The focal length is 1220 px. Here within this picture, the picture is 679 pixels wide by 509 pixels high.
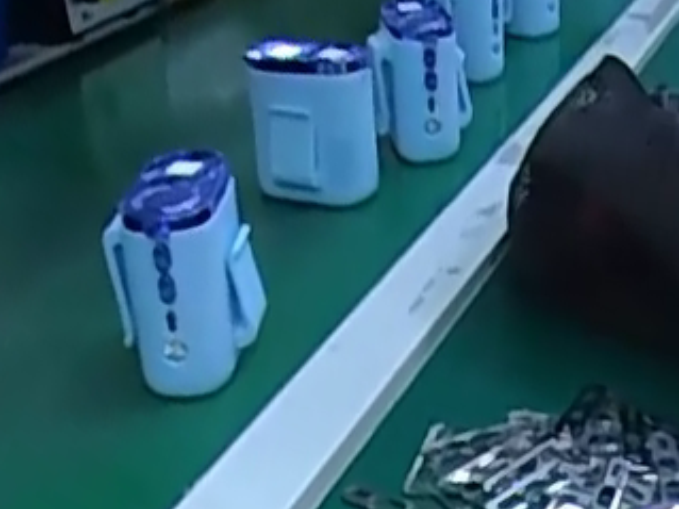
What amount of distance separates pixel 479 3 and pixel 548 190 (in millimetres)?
382

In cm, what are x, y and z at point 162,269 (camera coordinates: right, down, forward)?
(-6.8, 0.6, 48.1)

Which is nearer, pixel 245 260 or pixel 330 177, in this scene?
pixel 245 260

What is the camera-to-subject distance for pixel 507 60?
901mm

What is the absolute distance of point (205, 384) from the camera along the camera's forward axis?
508 millimetres

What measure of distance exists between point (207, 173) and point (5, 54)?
1.695 feet

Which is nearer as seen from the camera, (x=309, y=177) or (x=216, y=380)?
(x=216, y=380)

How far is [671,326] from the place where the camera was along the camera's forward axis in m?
0.484

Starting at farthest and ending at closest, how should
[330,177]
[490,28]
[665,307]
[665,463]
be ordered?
[490,28], [330,177], [665,307], [665,463]

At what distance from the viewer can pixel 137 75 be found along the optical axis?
3.403ft

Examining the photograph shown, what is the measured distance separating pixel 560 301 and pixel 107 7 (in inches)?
23.43

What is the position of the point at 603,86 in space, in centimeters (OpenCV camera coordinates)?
(12.7, -8.1, 57.9)

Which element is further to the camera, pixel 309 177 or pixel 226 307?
pixel 309 177

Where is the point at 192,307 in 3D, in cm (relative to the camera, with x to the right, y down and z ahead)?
(-5.8, 2.1, 49.0)

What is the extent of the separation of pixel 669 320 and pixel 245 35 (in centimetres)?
73.9

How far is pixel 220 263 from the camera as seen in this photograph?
0.495m

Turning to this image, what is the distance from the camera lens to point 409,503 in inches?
16.68

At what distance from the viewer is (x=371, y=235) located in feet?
2.244

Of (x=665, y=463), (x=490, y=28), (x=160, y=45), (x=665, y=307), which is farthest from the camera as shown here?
(x=160, y=45)

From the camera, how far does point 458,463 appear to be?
445 millimetres

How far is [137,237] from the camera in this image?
479 mm

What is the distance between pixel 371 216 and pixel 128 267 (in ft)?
0.731

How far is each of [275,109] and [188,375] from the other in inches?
8.23
